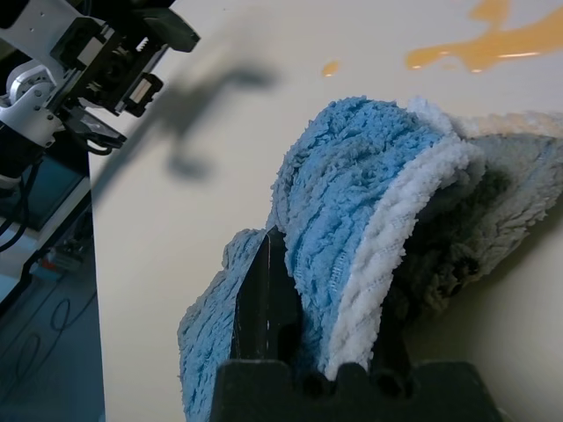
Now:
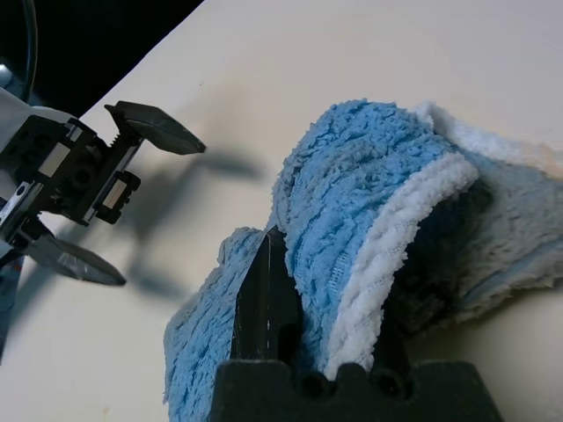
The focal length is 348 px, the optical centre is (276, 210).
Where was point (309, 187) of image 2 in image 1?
on the gripper
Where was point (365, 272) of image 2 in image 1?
on the gripper
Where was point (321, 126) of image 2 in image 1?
on the gripper
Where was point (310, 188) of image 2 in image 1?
on the gripper
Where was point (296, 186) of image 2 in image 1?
on the gripper
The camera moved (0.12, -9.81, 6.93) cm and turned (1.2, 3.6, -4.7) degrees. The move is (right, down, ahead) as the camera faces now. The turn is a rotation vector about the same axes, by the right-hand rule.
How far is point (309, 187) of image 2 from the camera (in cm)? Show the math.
Same point in image 1: it moves with the camera, so can't triangulate
Estimated depth ~ 10.2 cm
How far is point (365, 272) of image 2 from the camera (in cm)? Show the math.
Same point in image 1: it moves with the camera, so can't triangulate
Estimated depth ~ 7.8 cm
